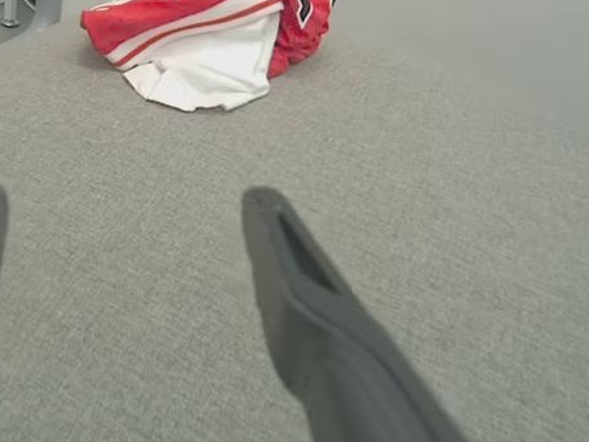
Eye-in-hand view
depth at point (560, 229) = 33.8 cm
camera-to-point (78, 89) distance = 33.5 cm
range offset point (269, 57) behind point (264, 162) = 6.6 cm
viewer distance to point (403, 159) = 35.1 cm
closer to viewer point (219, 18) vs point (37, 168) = point (37, 168)
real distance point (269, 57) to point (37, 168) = 17.0 cm
